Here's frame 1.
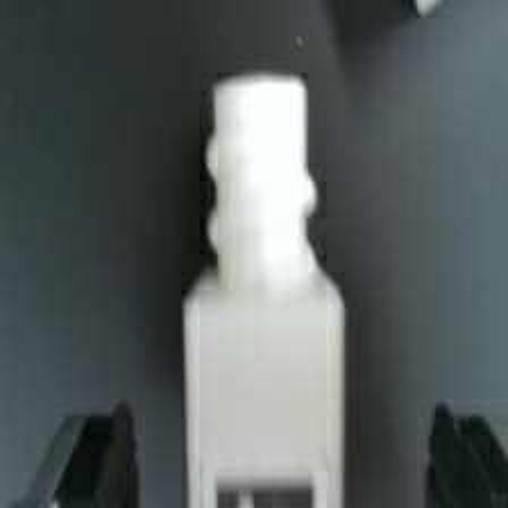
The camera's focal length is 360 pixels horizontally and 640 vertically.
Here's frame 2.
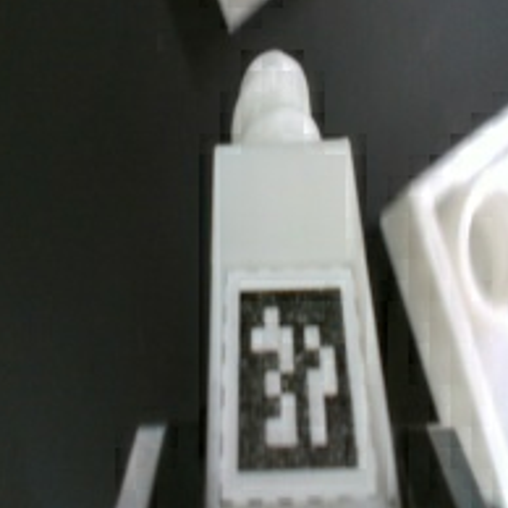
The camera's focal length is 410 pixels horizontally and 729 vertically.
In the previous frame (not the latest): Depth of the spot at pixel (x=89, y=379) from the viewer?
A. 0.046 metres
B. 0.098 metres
B.

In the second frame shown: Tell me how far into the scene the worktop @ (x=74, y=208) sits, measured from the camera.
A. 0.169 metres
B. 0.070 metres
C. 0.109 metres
A.

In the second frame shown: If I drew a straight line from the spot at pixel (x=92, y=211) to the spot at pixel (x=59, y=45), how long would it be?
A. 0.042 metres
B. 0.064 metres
A.

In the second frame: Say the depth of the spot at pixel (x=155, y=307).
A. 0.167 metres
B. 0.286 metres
A.

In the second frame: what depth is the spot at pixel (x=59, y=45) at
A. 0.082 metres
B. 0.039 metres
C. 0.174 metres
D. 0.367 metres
C.

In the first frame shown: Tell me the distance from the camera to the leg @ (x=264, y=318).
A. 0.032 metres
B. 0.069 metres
B.

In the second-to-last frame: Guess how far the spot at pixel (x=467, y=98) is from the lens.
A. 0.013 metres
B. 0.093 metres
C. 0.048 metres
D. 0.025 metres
B.

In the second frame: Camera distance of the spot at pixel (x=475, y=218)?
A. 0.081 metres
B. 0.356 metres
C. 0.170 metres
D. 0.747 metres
C.

